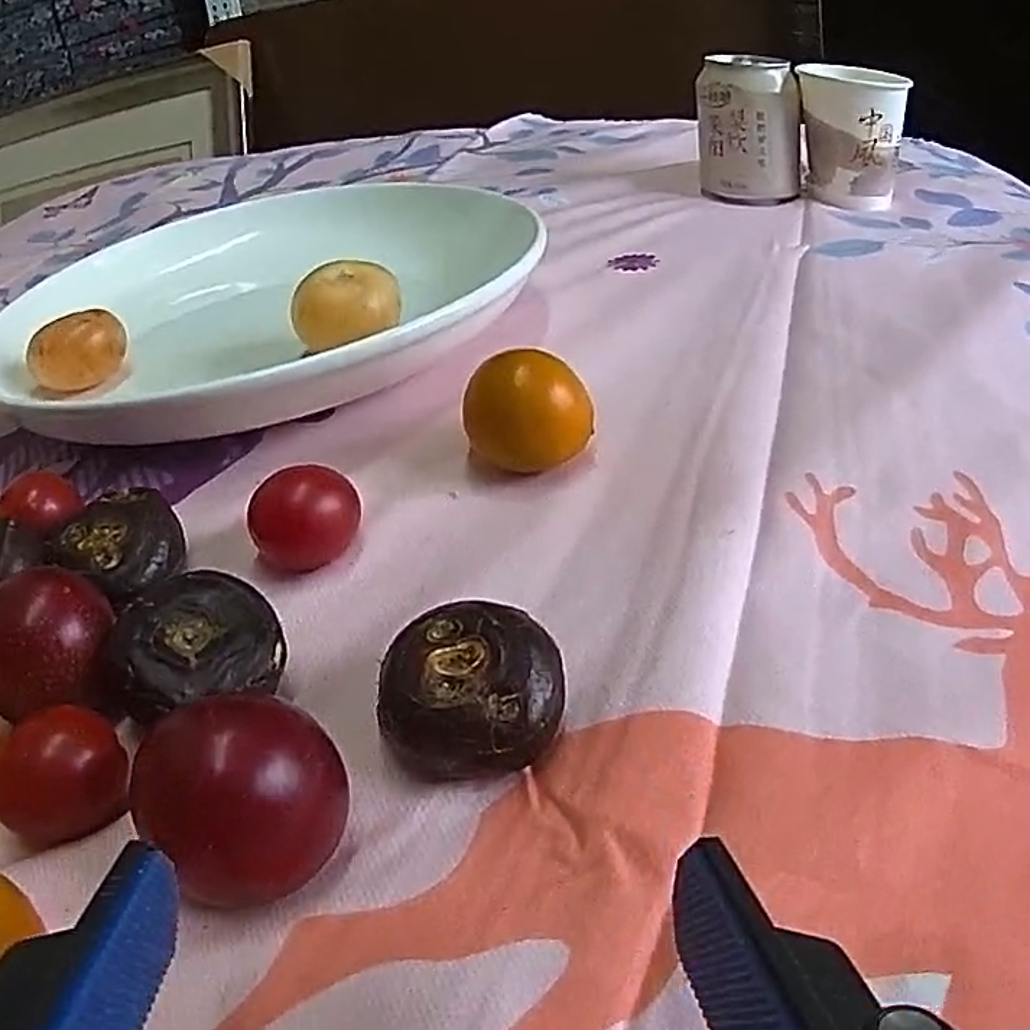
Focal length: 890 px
Which way would a fan aimed from the paper cup at the lone dark purple fruit at (470, 688) push the air, right or left as seen by the camera?
left
So that the arms' paths don't cross, which object should the left-hand arm in the image handle, the dark red fruit at (239, 777) or the lone dark purple fruit at (470, 688)?
the dark red fruit
With equal real widths, which would appear narrower in the image: the dark red fruit at (239, 777) or the paper cup?
the paper cup
Is there more horizontal room between the paper cup and the left edge of the photo than between it and the right edge?
yes
Facing the same way as the lens, would the dark red fruit at (239, 777) be off to your right or left?
left
If a robot cleared objects in order of distance from the camera, nearest first, would the paper cup be cleared before the lone dark purple fruit at (470, 688)?
no
